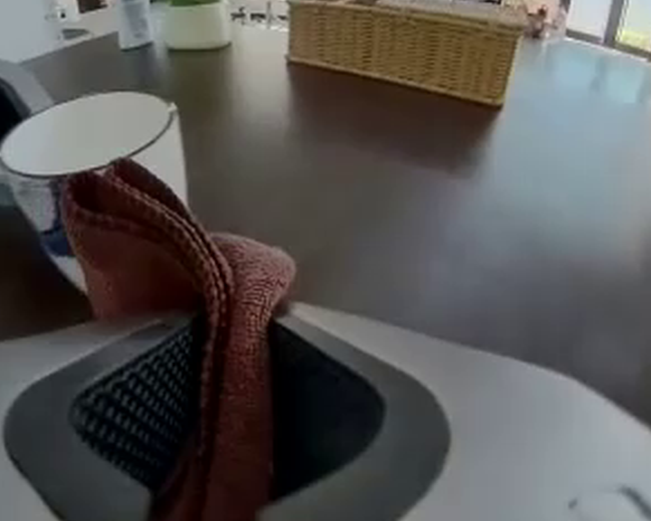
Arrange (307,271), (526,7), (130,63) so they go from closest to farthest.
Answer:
(307,271)
(130,63)
(526,7)

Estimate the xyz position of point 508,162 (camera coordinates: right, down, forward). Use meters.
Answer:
(0.169, -0.077, 0.292)

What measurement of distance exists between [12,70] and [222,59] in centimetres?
35.6

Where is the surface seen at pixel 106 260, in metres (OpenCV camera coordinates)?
(-0.072, 0.004, 0.100)

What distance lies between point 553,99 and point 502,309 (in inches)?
14.93

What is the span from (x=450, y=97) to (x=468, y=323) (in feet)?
0.994

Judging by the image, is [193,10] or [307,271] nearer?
[307,271]

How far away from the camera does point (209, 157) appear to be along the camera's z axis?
0.848 feet

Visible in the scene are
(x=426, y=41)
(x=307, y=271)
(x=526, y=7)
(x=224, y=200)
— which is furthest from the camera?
(x=526, y=7)

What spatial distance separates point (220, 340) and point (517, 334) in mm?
155

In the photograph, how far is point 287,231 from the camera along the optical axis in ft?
0.708

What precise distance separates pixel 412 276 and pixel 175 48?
0.534 meters

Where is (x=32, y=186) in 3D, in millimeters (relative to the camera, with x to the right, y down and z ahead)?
(-109, -20, 96)

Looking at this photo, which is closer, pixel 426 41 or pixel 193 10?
pixel 426 41

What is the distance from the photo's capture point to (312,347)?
0.295ft

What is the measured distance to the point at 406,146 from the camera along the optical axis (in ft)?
0.971

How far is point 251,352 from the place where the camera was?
103 millimetres

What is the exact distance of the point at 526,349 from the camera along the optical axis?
0.177 m

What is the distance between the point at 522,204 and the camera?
9.98 inches

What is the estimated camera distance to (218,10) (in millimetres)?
422

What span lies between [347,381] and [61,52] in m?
0.746

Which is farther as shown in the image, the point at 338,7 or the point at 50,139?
the point at 338,7

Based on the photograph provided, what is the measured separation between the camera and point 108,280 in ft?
0.342
